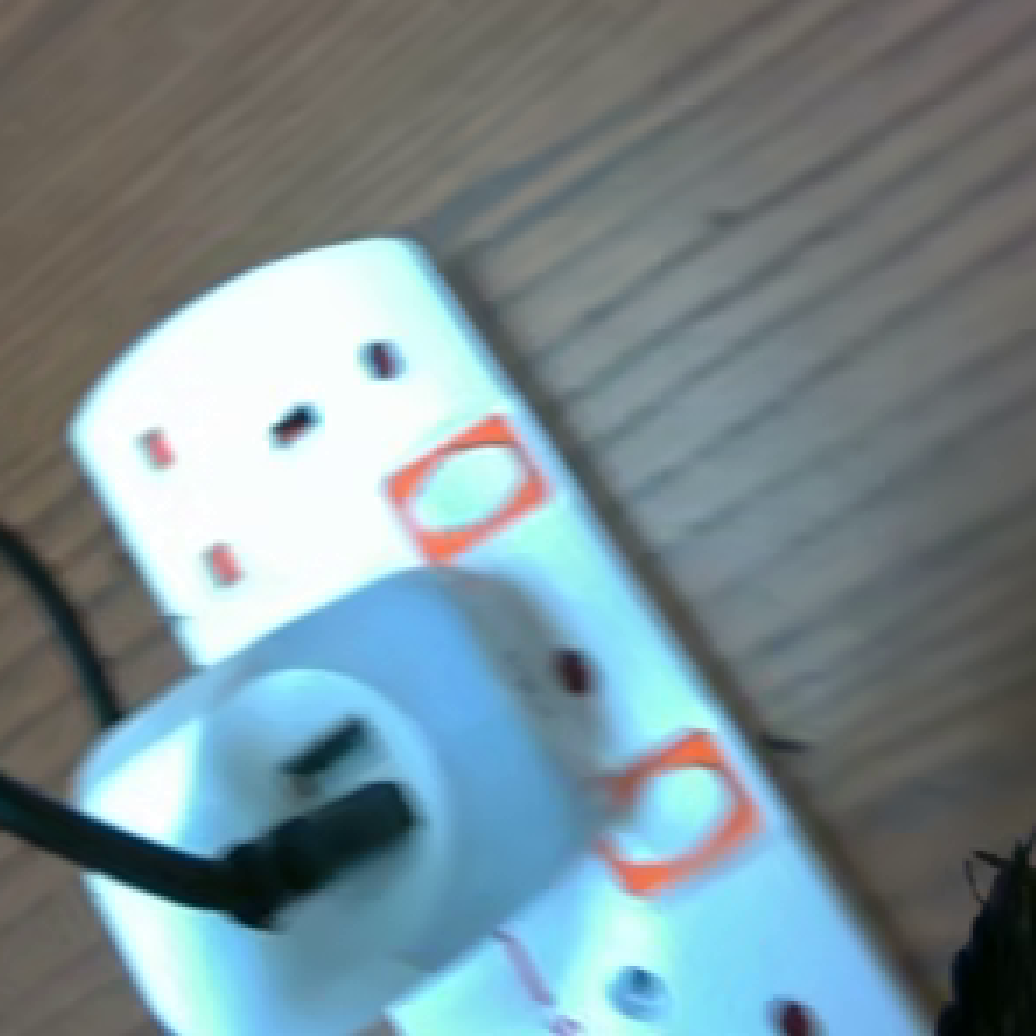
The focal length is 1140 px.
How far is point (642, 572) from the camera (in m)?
0.182
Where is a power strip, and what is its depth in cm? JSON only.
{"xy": [309, 439], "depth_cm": 17.5}
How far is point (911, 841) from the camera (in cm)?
16.7
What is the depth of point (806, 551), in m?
0.173
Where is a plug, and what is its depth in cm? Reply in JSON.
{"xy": [372, 743], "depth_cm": 13.4}
